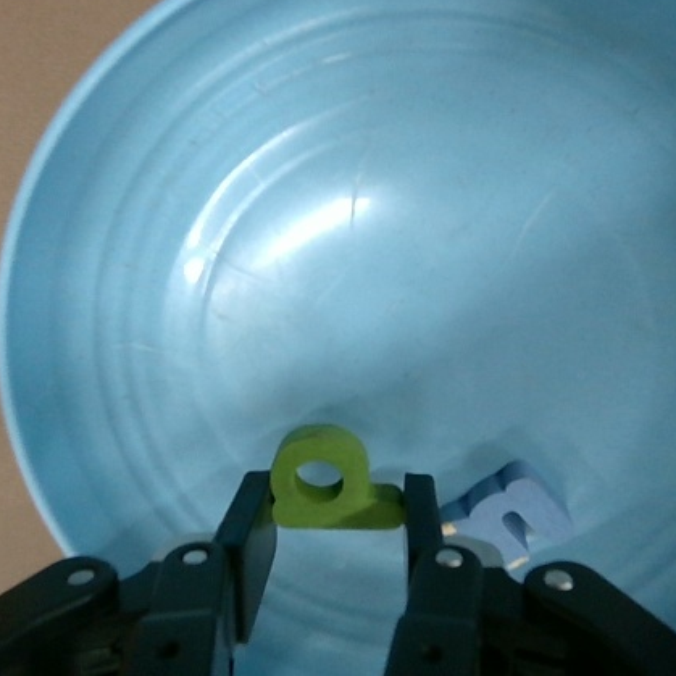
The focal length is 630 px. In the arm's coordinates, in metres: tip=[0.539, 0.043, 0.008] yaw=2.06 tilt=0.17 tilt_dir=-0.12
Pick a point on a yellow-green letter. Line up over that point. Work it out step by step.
Yellow-green letter: pixel (325, 483)
Going straight down, the gripper lands at: (342, 510)
Gap right in the image: about -0.004 m
Gap up in the image: about 0.010 m
Image right, in the arm's axes = (cos(yaw), sin(yaw)) = (cos(2.06), sin(2.06)) = (-0.470, 0.883)
Image up, in the arm's axes = (-sin(yaw), cos(yaw)) = (-0.883, -0.470)
Move = gap right * image right + gap up * image up = -0.004 * (-0.470, 0.883) + 0.010 * (-0.883, -0.470) = (-0.007, -0.008) m
Target = tip + move = (0.539, 0.043) + (-0.007, -0.008) = (0.532, 0.035) m
Distance to move = sqrt((-0.007)^2 + (-0.008)^2) = 0.011 m
Already lined up (within 0.02 m)? 0.011 < 0.02, so yes
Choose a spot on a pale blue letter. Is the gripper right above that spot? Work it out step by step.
Pale blue letter: pixel (513, 513)
Going straight down, the gripper lands at: (342, 510)
Gap right in the image: about 0.047 m
Gap up in the image: about 0.002 m
Image right, in the arm's axes = (cos(yaw), sin(yaw)) = (cos(2.06), sin(2.06)) = (-0.470, 0.883)
Image up, in the arm's axes = (-sin(yaw), cos(yaw)) = (-0.883, -0.470)
Move = gap right * image right + gap up * image up = 0.047 * (-0.470, 0.883) + 0.002 * (-0.883, -0.470) = (-0.024, 0.041) m
Target = tip + move = (0.539, 0.043) + (-0.024, 0.041) = (0.515, 0.084) m
Distance to move = sqrt((-0.024)^2 + 0.041^2) = 0.048 m
Lined up (within 0.02 m)? 0.048 >= 0.02, so no
